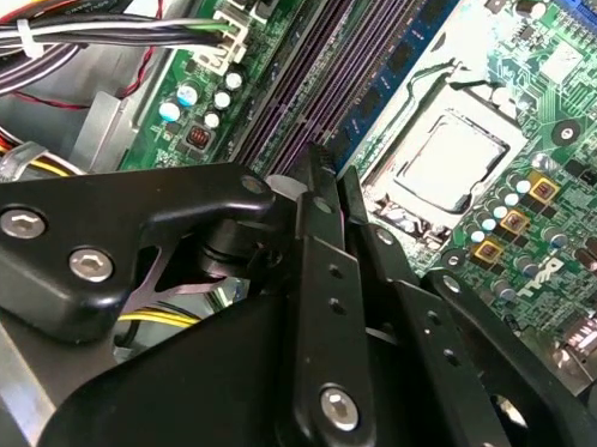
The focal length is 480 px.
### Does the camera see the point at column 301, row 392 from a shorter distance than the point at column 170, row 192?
yes

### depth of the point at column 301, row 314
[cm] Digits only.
8.0

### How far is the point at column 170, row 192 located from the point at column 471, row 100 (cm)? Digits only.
13.7

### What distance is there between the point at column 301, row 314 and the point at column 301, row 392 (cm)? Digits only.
1.7

